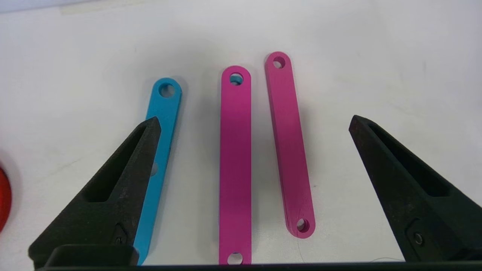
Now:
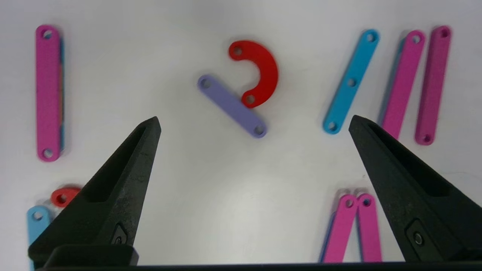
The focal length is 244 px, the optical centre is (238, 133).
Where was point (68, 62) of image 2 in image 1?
out of view
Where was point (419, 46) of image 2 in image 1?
[244, 87]
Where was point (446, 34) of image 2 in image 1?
[283, 62]
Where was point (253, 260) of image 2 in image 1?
out of view
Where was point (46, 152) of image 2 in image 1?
out of view
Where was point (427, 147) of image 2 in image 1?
[310, 234]
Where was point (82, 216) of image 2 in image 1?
on the gripper
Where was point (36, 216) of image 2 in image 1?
out of view
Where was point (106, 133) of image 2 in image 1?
out of view
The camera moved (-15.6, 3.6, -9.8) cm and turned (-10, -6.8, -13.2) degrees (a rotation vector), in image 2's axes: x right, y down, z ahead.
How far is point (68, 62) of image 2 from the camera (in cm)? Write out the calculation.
Match in image 1: out of view, so can't triangulate
Depth by eye ~ 24.4 cm
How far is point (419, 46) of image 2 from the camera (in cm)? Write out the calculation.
Match in image 1: (244, 87)
Lens distortion: small
Corrected for the turn = (244, 87) rotated by (10, 6.8, 13.2) degrees = (290, 47)
Disparity in x = 290 - 419 = -129 px
Pixels from centre = 290 - 238 = 52 px
Depth = (focal length * move right - pixels from centre * move ahead) / disparity = (244 * (-15.6) - 52 * (-9.8)) / (-129) = (-3806.4 - (-509.6)) / (-129) = -3296.8 / (-129) = 25.6 cm
